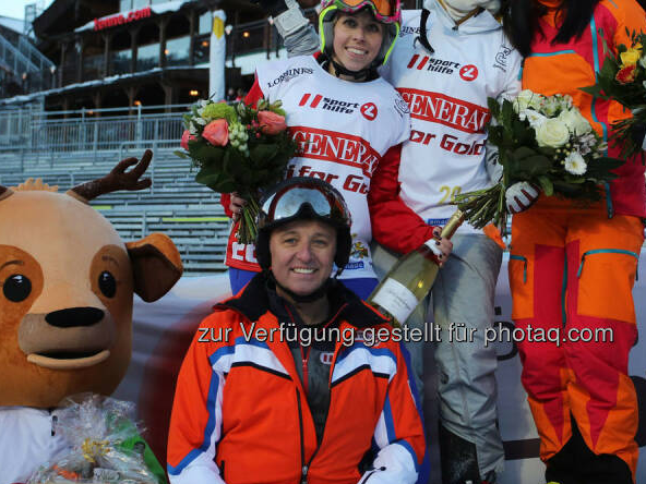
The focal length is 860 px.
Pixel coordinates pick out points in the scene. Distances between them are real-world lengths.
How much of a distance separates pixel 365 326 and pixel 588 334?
97 cm

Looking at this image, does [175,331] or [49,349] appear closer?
[49,349]

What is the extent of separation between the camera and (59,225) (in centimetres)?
361

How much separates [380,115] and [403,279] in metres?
0.76

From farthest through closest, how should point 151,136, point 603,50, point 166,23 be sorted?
1. point 166,23
2. point 151,136
3. point 603,50

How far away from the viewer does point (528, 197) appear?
136 inches

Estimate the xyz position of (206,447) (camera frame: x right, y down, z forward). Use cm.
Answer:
(-39, 70, 299)

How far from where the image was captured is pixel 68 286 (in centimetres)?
349

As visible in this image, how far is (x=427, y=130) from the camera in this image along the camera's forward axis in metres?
3.90

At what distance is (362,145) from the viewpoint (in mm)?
3801

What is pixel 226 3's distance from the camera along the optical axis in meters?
28.5

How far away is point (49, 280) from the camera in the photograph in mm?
3496

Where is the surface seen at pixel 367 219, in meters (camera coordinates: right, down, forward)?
(0.20, -0.10, 3.82)

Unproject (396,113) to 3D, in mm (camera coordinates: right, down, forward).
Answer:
(332, -577, 3881)

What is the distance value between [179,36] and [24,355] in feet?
95.5

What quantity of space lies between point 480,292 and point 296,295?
103cm

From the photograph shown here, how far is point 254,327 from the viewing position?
121 inches

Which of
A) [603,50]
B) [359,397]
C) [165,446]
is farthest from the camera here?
[165,446]

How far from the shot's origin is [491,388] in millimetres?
3735

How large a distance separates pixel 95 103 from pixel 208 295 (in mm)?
29656

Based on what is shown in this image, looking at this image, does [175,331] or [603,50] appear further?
[175,331]

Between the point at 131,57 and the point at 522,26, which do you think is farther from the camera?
the point at 131,57

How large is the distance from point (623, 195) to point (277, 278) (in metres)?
1.53
